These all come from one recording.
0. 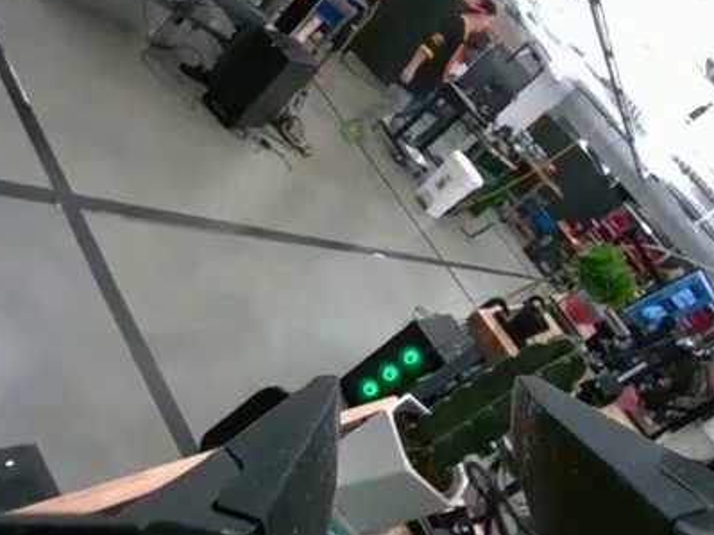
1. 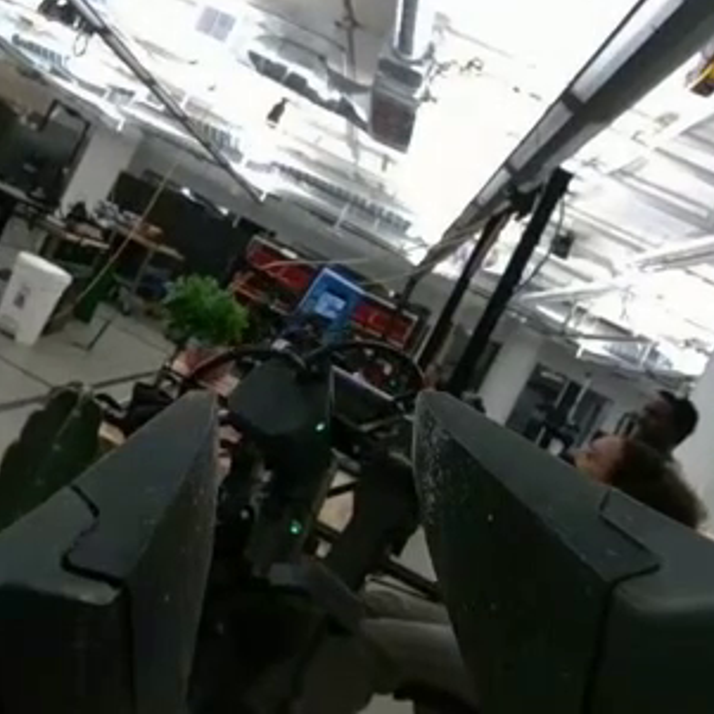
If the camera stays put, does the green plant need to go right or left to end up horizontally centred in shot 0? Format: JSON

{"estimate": "left"}

